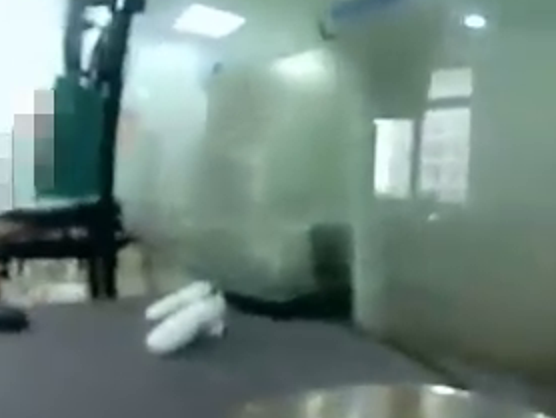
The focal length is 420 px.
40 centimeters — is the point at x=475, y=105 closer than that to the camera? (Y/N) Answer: N.
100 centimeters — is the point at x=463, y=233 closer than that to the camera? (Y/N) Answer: Y.
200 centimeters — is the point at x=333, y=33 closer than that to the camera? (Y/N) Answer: Y.
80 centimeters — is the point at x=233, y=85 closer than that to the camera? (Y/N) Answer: N.
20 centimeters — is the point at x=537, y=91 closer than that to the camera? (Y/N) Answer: N.
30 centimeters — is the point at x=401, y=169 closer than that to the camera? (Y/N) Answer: N.
